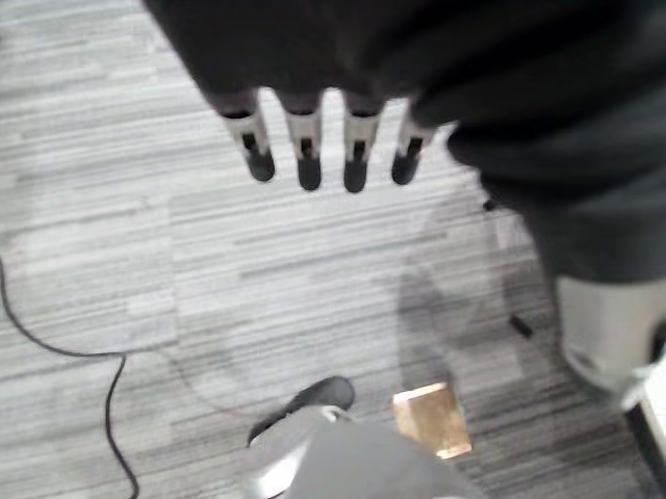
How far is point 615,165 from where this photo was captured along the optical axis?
0.210 ft

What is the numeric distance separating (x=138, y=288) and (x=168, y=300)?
1.83 inches

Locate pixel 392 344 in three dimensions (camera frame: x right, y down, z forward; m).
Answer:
(0.073, 0.123, 0.453)

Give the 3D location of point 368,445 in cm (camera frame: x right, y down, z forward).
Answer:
(1.5, 10.7, 18.0)

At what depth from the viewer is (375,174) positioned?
1.766 feet

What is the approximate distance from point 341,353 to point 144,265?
0.316 m

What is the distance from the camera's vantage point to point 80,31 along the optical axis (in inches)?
23.18

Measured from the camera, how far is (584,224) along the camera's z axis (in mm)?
76

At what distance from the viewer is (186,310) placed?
44.8 centimetres

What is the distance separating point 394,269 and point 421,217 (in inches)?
4.05

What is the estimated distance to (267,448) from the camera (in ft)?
0.871

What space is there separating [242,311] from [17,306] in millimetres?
309

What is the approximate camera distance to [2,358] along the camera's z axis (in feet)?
1.351

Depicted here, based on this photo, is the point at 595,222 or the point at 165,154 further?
the point at 165,154

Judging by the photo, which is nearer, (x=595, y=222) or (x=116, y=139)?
(x=595, y=222)

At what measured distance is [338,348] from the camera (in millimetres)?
447

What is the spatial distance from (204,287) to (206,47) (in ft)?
1.426

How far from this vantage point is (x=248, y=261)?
1.561 ft

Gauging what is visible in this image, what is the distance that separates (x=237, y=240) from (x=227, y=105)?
409 mm

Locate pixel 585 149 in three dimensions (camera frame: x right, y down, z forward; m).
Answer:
(0.048, -0.022, 0.063)

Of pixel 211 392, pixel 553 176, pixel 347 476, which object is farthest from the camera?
pixel 211 392

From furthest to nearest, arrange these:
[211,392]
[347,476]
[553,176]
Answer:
[211,392] > [347,476] > [553,176]

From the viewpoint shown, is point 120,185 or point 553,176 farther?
point 120,185
